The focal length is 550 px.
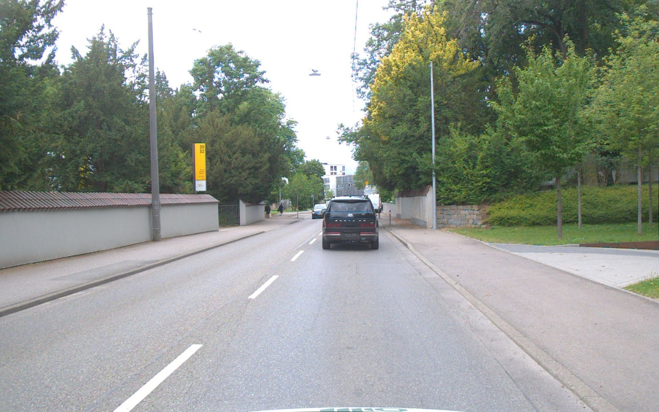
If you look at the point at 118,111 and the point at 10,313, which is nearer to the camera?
the point at 10,313

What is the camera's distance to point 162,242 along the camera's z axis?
23116 millimetres

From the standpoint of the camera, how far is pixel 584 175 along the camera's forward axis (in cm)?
2815

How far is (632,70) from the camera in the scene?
60.1 ft

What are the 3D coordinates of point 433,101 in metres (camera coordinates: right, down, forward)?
(5.10, -4.98, 28.66)

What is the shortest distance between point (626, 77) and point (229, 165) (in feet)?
93.1

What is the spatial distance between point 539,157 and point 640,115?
391cm

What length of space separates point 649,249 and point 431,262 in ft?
24.4

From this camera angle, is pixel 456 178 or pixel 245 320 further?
pixel 456 178

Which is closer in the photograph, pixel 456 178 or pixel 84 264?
pixel 84 264

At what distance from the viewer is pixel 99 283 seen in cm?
1153

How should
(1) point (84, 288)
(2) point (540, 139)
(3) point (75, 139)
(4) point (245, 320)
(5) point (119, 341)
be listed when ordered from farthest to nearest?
1. (3) point (75, 139)
2. (2) point (540, 139)
3. (1) point (84, 288)
4. (4) point (245, 320)
5. (5) point (119, 341)

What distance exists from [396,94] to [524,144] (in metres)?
13.1

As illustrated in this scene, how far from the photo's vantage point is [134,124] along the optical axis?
24042mm

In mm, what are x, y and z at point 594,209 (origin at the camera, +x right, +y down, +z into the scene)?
(12354, 292, 26347)

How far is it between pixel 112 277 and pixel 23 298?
300 cm

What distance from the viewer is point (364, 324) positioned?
7129 millimetres

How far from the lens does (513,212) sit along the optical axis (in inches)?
1045

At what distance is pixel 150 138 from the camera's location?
994 inches

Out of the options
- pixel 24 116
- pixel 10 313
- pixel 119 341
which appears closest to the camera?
pixel 119 341

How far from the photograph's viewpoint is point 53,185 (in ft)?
80.4

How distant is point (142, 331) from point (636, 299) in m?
6.93

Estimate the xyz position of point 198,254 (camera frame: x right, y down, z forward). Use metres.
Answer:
(-4.62, 1.67, 18.79)
